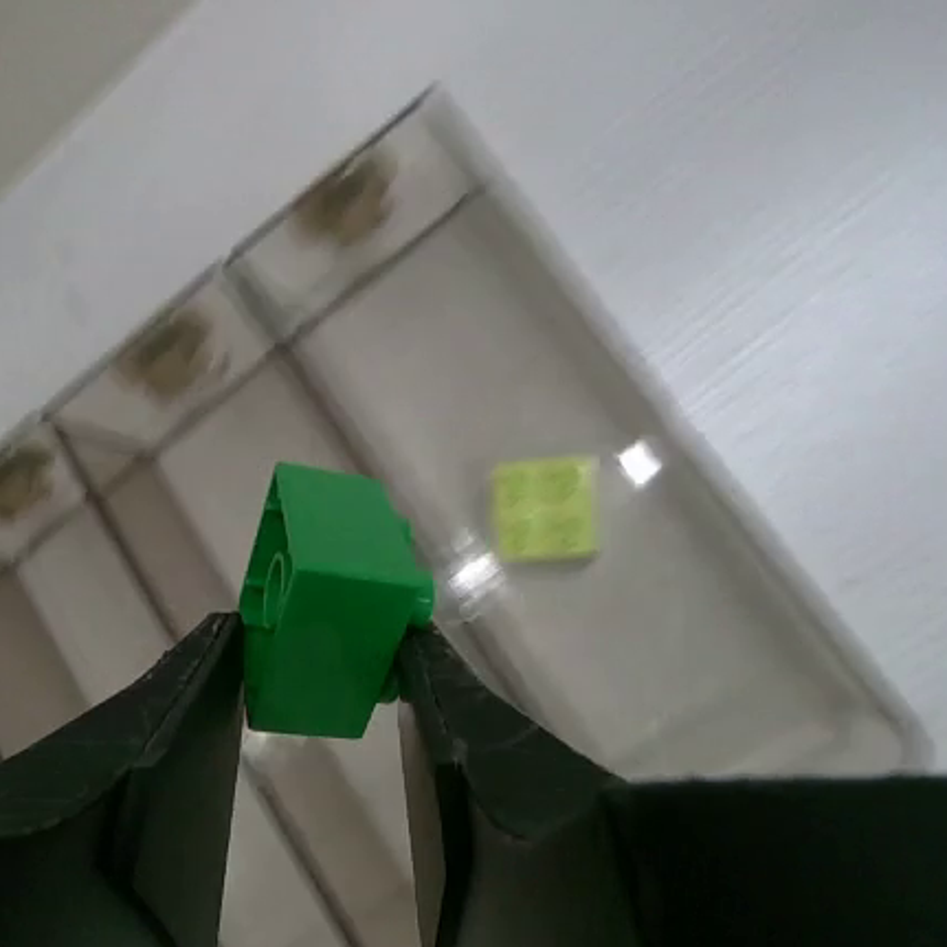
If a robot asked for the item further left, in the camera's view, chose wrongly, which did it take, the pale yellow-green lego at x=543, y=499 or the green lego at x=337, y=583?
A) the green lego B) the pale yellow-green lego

B

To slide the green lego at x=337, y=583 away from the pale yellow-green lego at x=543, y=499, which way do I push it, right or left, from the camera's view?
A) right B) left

B

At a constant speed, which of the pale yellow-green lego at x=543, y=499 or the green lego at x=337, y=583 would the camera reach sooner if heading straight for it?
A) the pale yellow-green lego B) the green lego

B

